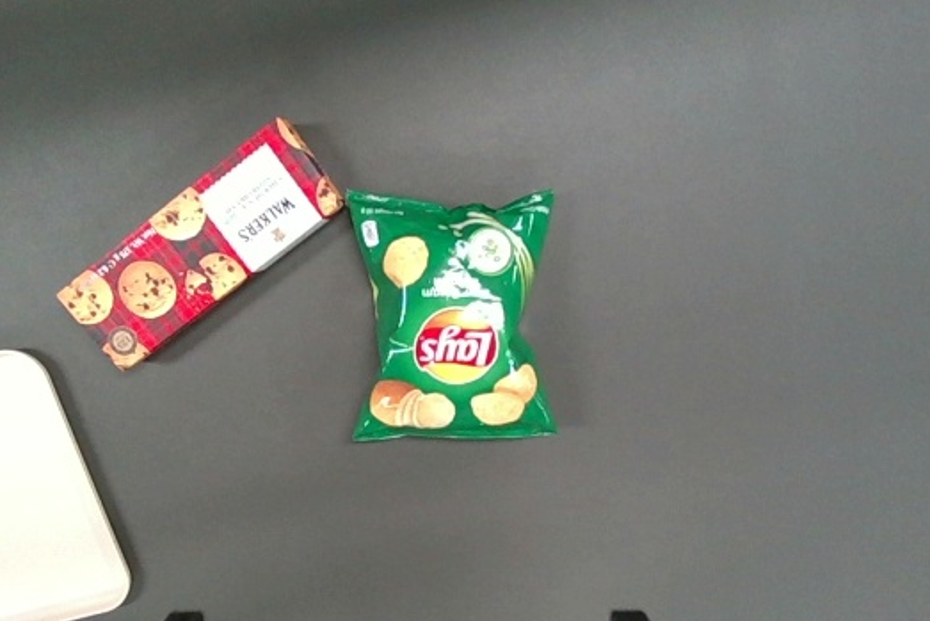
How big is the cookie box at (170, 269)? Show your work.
Real span: about 21.0 cm
Edges: (91, 331), (314, 160)
Span in the image = sqrt((314 - 91)^2 + (331 - 160)^2) = 281 px
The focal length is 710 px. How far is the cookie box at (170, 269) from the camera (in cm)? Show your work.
Depth = focal length * real span / span in the image = 710 * 21.0 / 281 = 53.1 cm
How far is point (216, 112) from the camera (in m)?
0.531
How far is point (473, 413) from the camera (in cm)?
53.2
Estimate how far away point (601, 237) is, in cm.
54.2
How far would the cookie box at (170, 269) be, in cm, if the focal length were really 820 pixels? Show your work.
Depth = focal length * real span / span in the image = 820 * 21.0 / 281 = 61.3 cm
